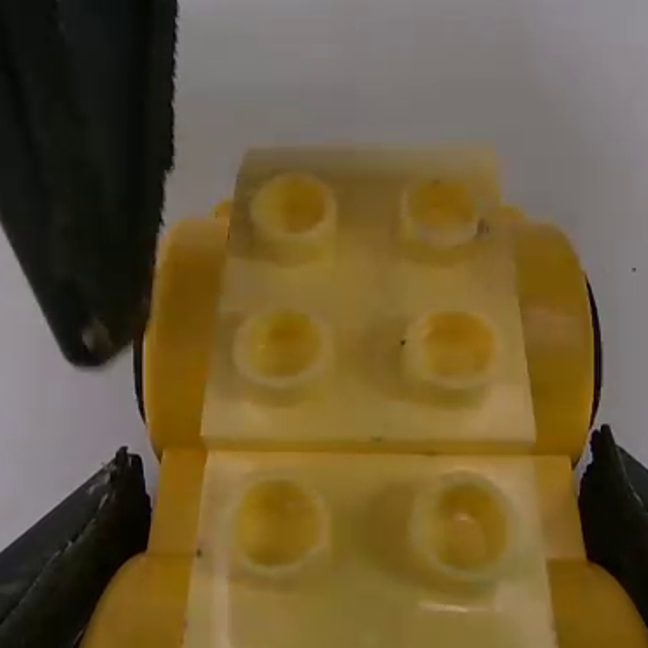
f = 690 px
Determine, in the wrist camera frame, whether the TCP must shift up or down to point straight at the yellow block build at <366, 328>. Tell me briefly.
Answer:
Up, as the camera sees it.
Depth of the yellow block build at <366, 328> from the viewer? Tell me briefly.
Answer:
72 mm.
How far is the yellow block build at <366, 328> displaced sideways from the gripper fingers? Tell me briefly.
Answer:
Roughly 2 mm right.
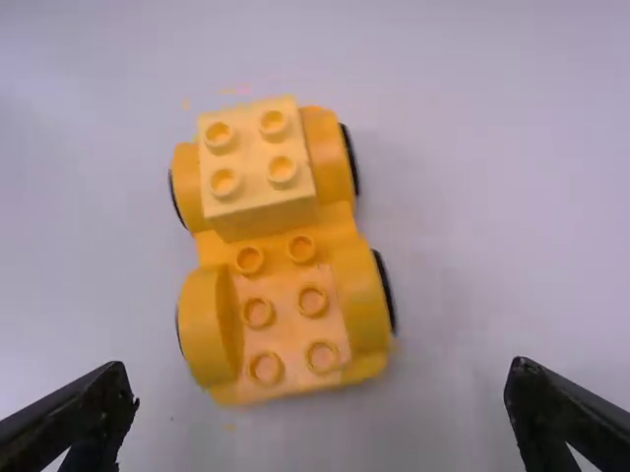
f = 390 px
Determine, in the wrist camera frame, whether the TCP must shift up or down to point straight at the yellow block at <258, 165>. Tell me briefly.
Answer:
Up, as the camera sees it.
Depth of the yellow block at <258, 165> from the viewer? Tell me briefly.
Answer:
109 mm.
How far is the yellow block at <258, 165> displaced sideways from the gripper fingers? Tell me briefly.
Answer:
Roughly 17 mm left.
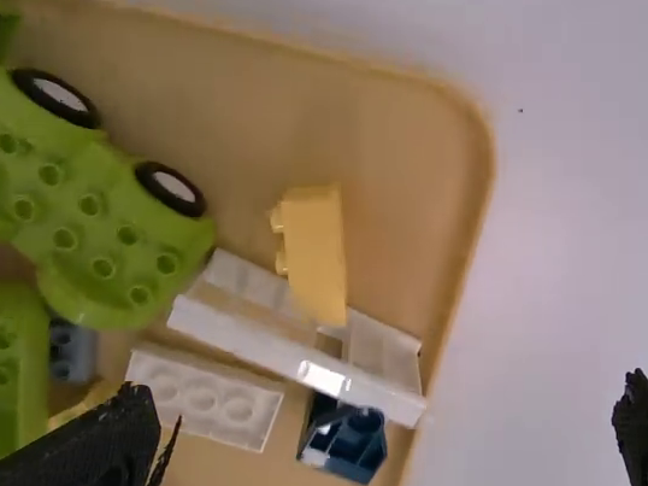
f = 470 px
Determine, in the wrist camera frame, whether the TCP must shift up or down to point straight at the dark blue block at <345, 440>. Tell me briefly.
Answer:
Down, as the camera sees it.
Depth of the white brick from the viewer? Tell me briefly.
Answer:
205 mm.
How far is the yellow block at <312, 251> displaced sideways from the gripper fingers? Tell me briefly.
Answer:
Roughly 25 mm left.
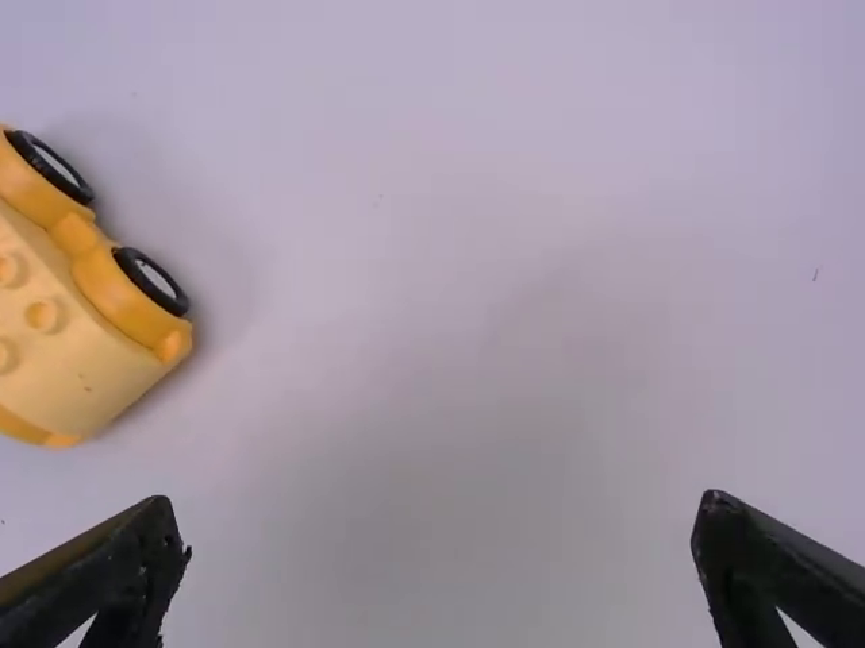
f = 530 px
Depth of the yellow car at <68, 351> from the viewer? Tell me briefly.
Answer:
137 mm.
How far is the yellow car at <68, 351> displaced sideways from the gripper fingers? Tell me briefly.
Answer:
Roughly 97 mm left.
